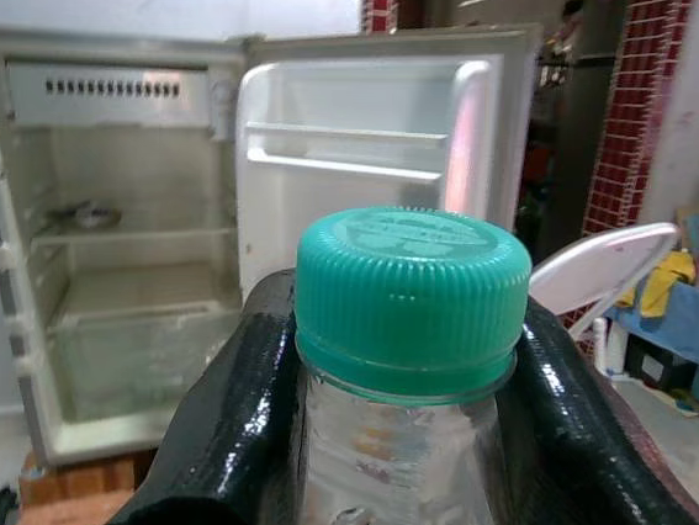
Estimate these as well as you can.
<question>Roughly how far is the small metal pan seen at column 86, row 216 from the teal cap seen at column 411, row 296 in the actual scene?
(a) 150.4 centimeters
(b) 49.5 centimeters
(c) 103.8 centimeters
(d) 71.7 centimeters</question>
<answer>(c) 103.8 centimeters</answer>
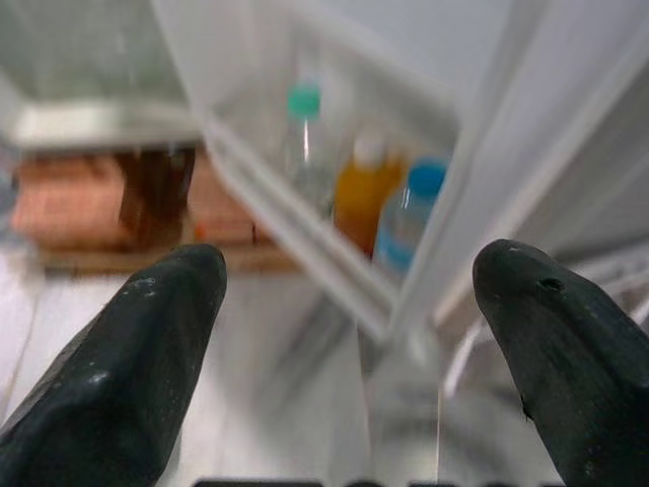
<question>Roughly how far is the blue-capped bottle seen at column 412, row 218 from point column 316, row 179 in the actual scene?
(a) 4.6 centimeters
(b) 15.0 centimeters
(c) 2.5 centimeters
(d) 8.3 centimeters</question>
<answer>(b) 15.0 centimeters</answer>
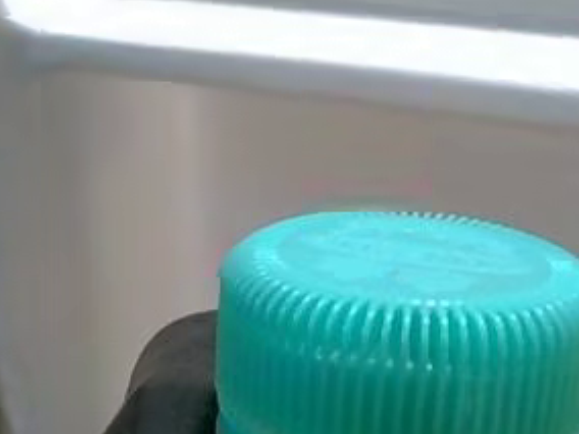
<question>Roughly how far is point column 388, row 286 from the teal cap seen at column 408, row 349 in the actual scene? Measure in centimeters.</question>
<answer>0.7 centimeters</answer>
